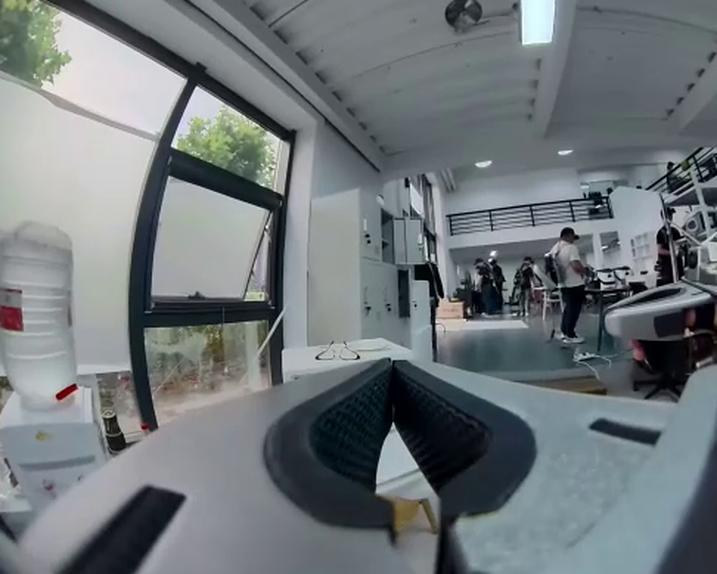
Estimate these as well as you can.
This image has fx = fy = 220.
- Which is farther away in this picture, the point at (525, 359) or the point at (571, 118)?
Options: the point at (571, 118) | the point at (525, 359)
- the point at (525, 359)
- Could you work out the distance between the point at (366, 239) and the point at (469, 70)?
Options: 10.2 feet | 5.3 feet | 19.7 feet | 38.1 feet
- 5.3 feet
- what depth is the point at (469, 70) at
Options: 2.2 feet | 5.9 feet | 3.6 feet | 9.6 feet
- 3.6 feet
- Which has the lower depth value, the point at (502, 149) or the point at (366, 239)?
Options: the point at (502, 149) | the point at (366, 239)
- the point at (366, 239)
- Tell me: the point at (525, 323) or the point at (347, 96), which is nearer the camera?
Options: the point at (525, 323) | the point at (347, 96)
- the point at (347, 96)
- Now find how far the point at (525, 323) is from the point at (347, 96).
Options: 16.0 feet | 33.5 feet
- 16.0 feet
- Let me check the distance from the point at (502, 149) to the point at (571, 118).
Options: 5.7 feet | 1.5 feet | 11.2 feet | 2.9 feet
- 2.9 feet
